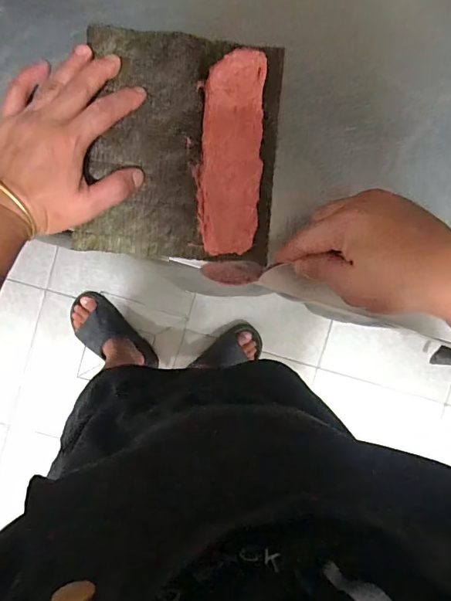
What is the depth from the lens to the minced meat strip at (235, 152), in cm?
41.4
